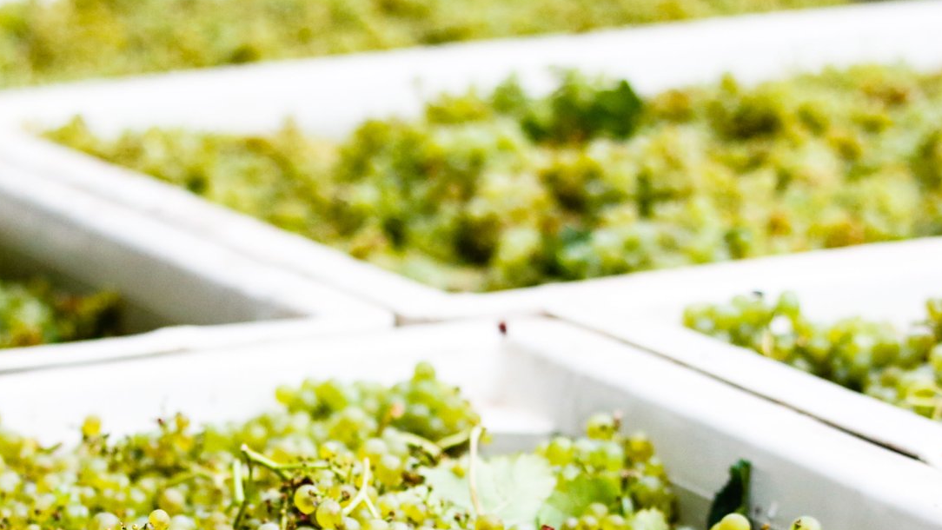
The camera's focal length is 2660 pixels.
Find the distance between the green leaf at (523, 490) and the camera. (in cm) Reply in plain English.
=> From the viewpoint of this photo, the green leaf at (523, 490) is 110.6 cm away.
